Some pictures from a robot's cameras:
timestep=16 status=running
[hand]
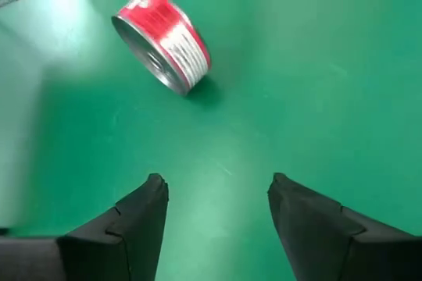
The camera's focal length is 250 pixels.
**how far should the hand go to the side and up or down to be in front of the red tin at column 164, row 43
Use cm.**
left by 3.1 centimetres; up by 6.1 centimetres

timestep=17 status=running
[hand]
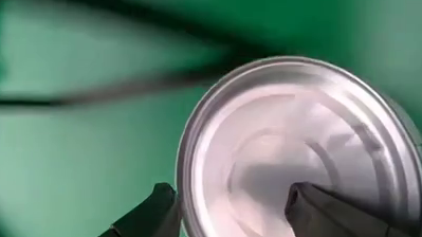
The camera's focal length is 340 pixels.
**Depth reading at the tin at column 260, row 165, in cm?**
10.7 centimetres

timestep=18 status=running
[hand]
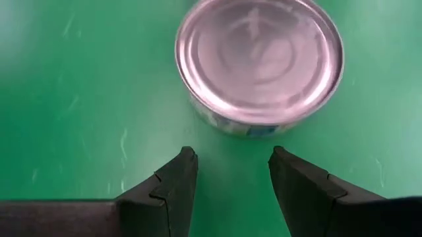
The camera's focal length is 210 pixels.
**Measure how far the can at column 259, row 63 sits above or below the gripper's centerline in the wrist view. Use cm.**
up by 4.7 centimetres

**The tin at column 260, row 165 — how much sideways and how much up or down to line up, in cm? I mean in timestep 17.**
right by 0.7 centimetres; up by 1.2 centimetres

